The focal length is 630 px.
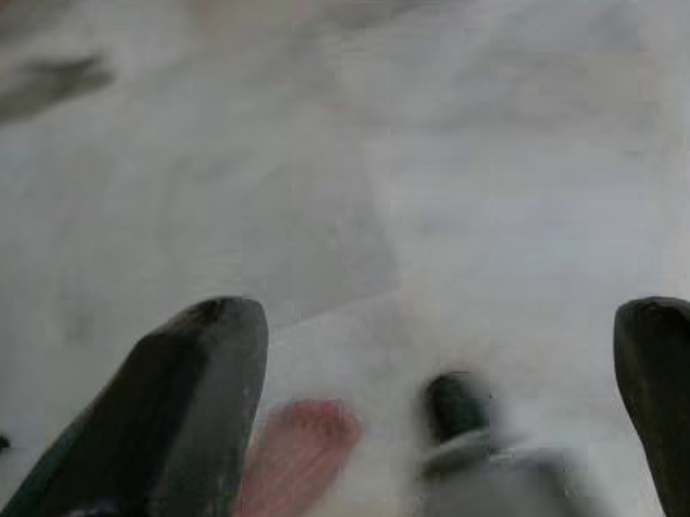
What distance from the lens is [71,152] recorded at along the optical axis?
82.8cm

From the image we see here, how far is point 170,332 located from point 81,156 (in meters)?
0.818

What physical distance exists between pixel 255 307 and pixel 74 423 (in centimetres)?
3.9

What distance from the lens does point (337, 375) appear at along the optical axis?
0.624 m

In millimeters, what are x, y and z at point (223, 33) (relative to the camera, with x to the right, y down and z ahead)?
(-151, -282, 803)

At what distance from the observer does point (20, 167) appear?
33.23 inches

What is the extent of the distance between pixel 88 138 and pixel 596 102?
61.5cm

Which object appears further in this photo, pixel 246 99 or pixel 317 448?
pixel 246 99

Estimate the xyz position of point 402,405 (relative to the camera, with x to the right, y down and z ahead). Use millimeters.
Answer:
(56, 144, 607)

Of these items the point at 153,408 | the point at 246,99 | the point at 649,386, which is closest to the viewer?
the point at 153,408

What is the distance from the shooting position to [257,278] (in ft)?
2.185

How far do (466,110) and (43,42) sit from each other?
0.569 metres

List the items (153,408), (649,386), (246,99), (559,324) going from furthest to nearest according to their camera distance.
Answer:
(246,99), (559,324), (649,386), (153,408)

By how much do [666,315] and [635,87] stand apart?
2.050ft

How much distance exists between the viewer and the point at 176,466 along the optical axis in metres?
0.063

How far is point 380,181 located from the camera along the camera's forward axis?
652 mm

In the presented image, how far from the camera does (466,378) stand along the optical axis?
1.971 ft

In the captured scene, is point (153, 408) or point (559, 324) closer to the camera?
point (153, 408)

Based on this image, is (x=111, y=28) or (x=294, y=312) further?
(x=111, y=28)

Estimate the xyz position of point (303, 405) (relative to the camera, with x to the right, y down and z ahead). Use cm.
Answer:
(-4.0, 14.5, 61.8)

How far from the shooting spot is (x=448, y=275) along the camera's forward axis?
0.621 m

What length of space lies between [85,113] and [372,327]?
48.4cm

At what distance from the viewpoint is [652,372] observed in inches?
3.34
